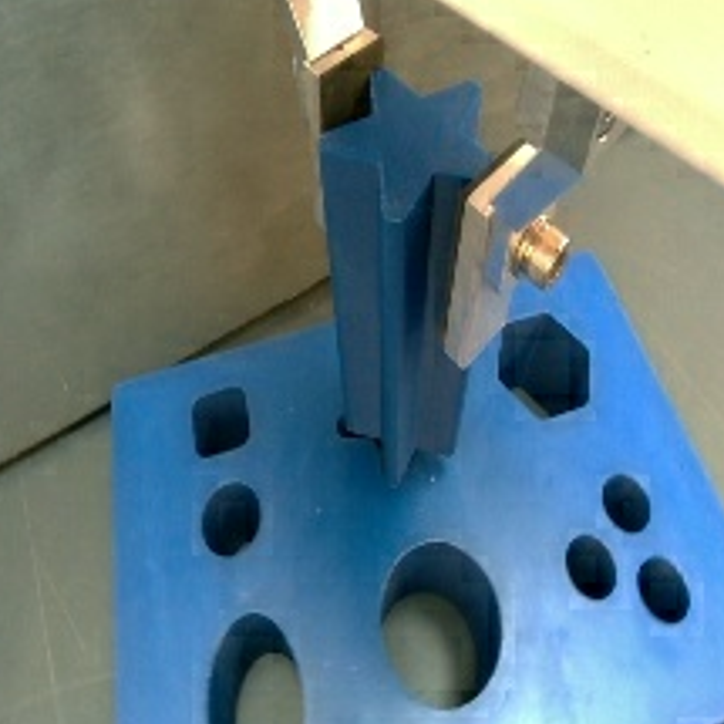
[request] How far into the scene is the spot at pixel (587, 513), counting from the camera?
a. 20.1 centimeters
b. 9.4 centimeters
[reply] a.
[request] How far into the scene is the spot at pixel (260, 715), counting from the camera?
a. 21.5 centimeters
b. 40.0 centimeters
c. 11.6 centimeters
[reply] a.
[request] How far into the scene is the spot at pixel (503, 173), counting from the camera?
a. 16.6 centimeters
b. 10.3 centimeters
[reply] b.
